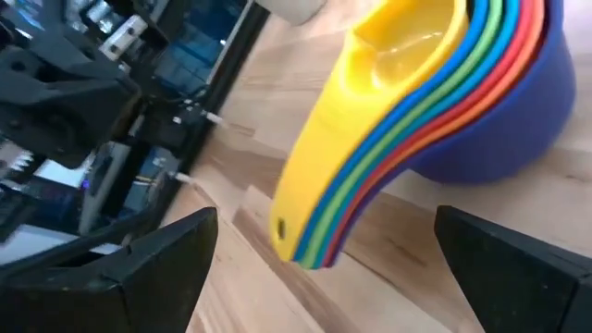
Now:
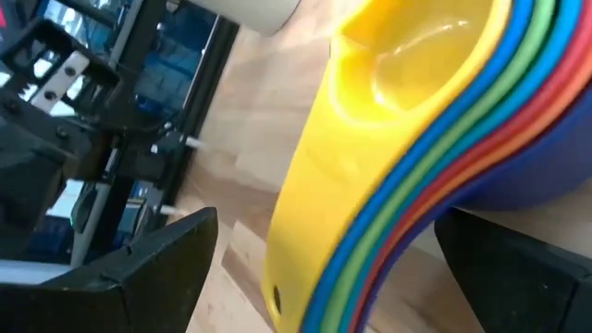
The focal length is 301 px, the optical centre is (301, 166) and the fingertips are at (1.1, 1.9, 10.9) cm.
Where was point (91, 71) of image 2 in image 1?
[146, 33]
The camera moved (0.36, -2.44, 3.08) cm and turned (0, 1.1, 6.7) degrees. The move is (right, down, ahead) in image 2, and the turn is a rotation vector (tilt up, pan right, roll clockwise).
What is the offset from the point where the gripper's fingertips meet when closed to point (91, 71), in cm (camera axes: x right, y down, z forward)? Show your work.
In image 1: (146, 33)
Lens distortion: small
Without the rotation = (146, 33) rotated by (0, -1.1, -6.7) degrees = (124, 51)
Disparity in x = 124 - 91 = 33 px
Pixels from centre = 124 - 301 = -177 px
Depth = (focal length * move right - pixels from centre * move ahead) / disparity = (301 * 0.36 - (-177) * 3.08) / 33 = (108.36 - (-545.16)) / 33 = 653.52 / 33 = 19.8 cm
Right of the camera ~ -14.1 cm
Down from the camera ~ -6.3 cm
Offset = (right, down, depth) - fingertips = (-14.1, -6.3, 19.8) - (1.1, 1.9, 10.9) = (-15.2, -8.2, 8.9) cm
If I closed now, would that point be between the fingertips? no
